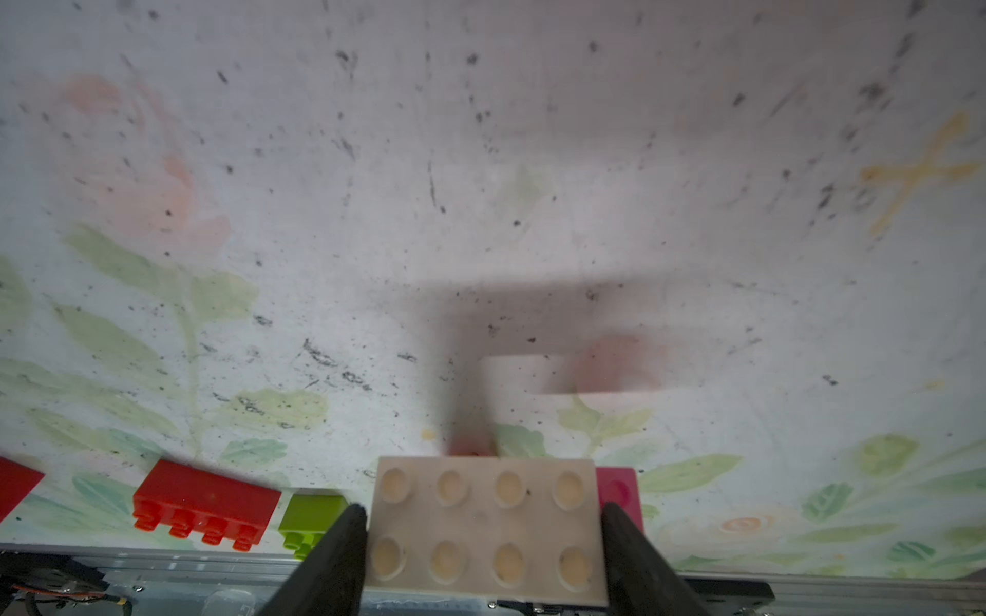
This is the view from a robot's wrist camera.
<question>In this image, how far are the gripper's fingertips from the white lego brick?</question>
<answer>16 millimetres</answer>
